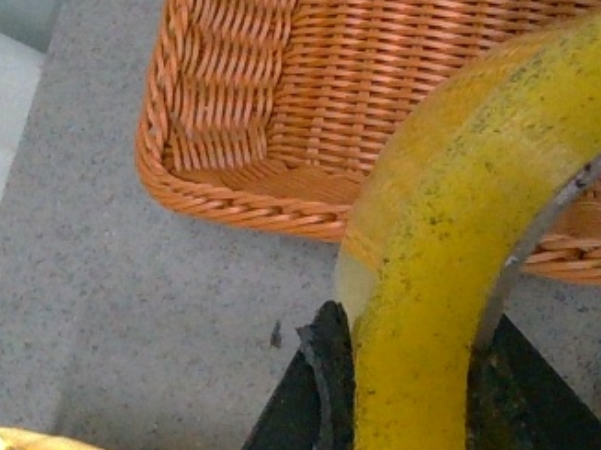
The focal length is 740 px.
farther from camera: pixel [443, 225] or pixel [186, 10]?
[A] pixel [186, 10]
[B] pixel [443, 225]
A
the depth at pixel [594, 338]?
[A] 196 millimeters
[B] 284 millimeters
B
Which one is closer up, pixel [550, 202] or pixel [54, 397]?
[A] pixel [550, 202]
[B] pixel [54, 397]
A
Tell me the distance from the viewpoint to pixel [548, 45].
[A] 26 millimeters
[B] 84 millimeters
[C] 152 millimeters
[D] 46 millimeters
B
Guess how far pixel [300, 19] is from the lens.
[A] 232 millimeters
[B] 375 millimeters
[C] 144 millimeters
[D] 89 millimeters
B
Between pixel [443, 225] and pixel [54, 397], what's the distance?
[A] 367 millimeters
[B] 676 millimeters
A
